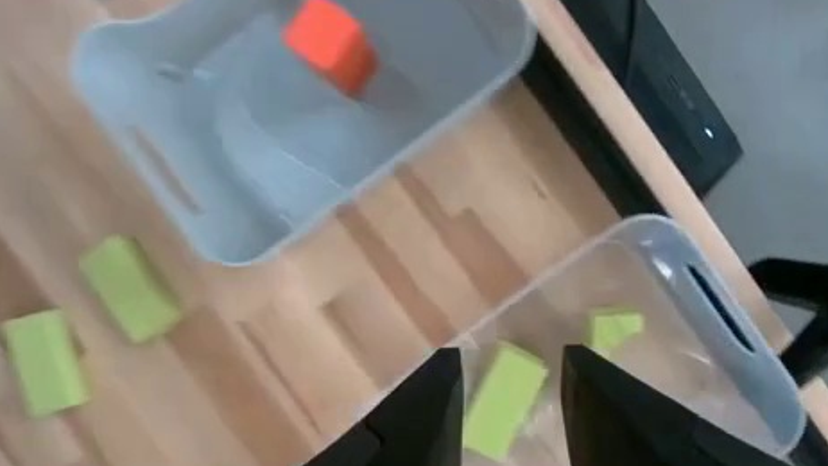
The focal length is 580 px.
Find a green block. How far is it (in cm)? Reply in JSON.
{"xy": [138, 302], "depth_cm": 35.7}
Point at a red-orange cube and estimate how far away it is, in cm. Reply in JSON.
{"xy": [327, 36], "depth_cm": 29.3}
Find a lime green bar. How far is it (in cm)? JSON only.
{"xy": [40, 339], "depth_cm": 35.6}
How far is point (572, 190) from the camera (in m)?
0.360
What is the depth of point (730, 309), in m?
0.302
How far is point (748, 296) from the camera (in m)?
0.360
